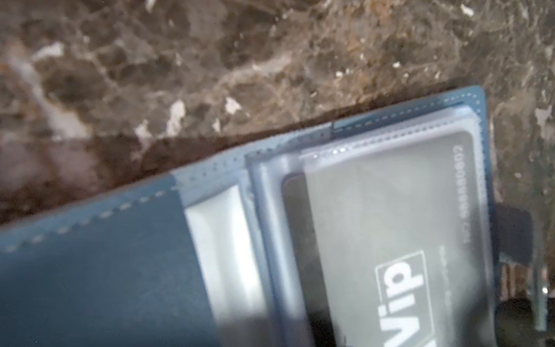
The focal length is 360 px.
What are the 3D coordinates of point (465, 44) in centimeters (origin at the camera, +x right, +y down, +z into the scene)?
(6.3, -4.0, 11.1)

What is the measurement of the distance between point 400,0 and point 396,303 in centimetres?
8.1

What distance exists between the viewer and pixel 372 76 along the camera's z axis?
0.099 meters

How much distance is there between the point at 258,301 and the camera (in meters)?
0.086

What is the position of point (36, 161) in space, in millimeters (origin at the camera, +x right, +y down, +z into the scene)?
(-44, -2, 75)

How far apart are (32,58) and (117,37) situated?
1.4 centimetres

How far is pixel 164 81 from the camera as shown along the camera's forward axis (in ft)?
0.264

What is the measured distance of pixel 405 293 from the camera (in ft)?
0.318

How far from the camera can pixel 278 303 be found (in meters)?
0.088

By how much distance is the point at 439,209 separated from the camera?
96mm

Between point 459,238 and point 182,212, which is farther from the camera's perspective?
point 459,238

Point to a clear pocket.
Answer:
(273, 209)

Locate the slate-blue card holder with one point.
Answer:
[22, 325]

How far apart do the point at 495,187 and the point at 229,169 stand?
0.102 metres

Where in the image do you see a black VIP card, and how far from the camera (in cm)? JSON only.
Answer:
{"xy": [396, 276], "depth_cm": 9.5}

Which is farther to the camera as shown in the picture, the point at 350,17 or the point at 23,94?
the point at 350,17

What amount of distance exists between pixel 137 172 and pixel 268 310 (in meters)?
0.041

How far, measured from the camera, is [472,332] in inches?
4.10

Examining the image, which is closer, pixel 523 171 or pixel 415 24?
pixel 415 24

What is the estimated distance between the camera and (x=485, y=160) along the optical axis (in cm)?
11.1
